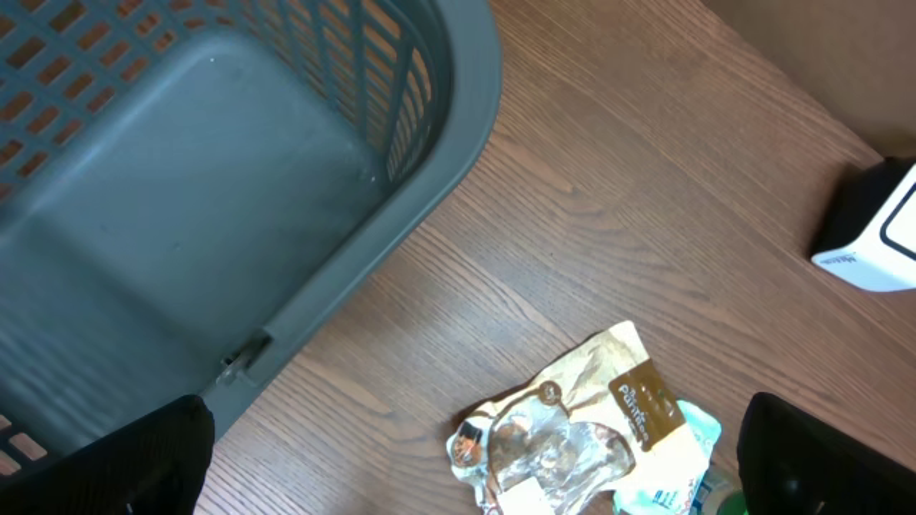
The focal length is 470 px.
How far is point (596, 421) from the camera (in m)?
0.44
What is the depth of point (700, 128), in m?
0.50
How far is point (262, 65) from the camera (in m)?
0.43
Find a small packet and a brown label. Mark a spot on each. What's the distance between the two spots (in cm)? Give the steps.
Small packet: at (587, 435), depth ≈ 44.1 cm
Brown label: at (644, 398), depth ≈ 45.4 cm
Difference across the image ≈ 6.8 cm
Depth difference = 45.4 - 44.1 = 1.3 cm
Distance = √(difference across the image² + depth difference²) = √(6.8² + 1.3²) = 6.9 cm
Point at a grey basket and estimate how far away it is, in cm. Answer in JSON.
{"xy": [244, 135], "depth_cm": 43.2}
